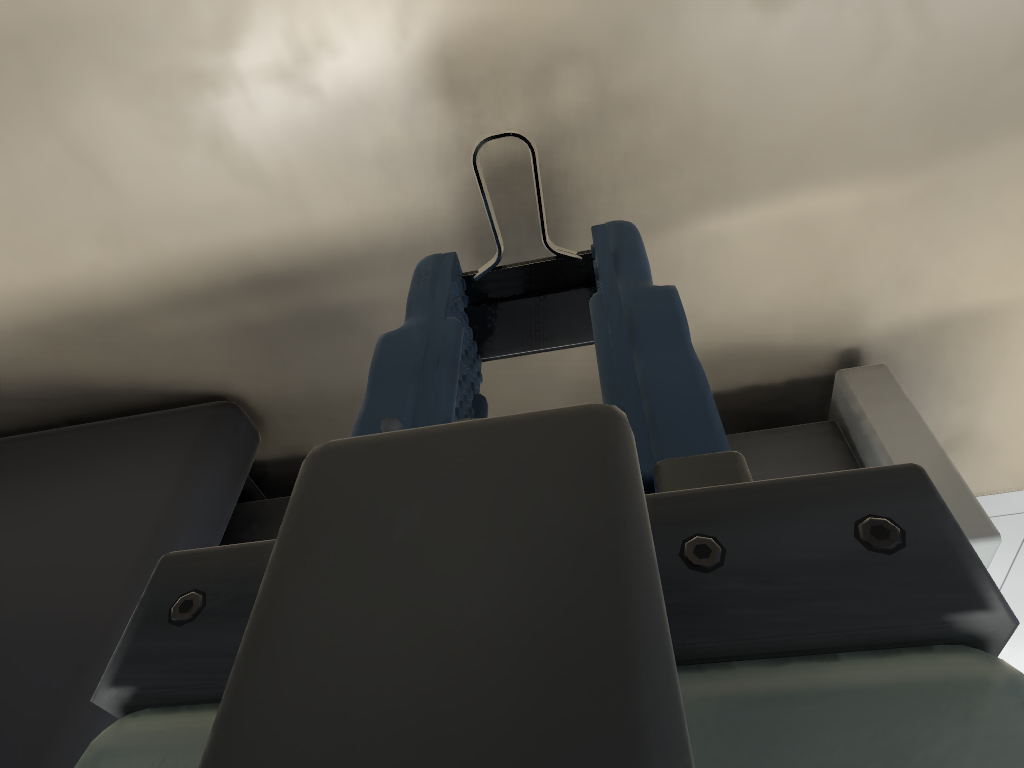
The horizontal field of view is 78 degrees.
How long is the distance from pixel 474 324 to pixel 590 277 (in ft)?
0.097

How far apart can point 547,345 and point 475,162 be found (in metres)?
0.045

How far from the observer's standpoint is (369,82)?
0.494 ft

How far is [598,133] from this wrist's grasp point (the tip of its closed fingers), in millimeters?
42

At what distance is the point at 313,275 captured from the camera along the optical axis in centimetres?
18.7

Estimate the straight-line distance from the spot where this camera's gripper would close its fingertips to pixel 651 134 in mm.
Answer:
49

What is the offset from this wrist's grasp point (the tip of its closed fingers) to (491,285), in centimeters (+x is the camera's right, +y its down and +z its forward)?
(-1.0, 0.1, -0.6)

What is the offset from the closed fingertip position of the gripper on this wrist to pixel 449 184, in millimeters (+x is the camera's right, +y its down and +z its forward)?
(-22, -29, 11)

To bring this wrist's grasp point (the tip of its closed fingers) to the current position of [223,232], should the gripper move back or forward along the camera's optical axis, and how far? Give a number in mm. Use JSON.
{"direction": "forward", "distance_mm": 21}

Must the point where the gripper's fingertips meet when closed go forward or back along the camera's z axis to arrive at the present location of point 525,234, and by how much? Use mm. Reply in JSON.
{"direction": "forward", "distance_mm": 21}

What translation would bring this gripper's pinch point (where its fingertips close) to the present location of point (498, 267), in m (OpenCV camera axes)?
(-0.009, -0.004, -0.005)

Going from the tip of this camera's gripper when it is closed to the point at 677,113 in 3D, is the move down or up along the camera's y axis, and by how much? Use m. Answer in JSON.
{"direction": "up", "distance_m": 0.042}

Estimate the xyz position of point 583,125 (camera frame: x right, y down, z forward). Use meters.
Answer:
(0.018, -0.064, 0.157)

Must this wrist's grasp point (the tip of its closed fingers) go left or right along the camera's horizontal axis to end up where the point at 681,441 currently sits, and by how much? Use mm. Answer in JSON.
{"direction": "right", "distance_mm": 19}

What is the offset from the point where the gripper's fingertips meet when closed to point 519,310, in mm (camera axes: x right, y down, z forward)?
(-4, 7, -9)

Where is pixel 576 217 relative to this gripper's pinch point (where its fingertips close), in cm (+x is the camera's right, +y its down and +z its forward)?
(1.3, -2.2, 1.7)

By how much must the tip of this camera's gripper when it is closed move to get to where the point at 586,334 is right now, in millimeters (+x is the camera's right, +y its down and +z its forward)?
(13, 12, -6)

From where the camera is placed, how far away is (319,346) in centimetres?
20.5

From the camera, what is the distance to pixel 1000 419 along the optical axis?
0.225m

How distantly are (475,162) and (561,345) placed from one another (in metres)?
0.047
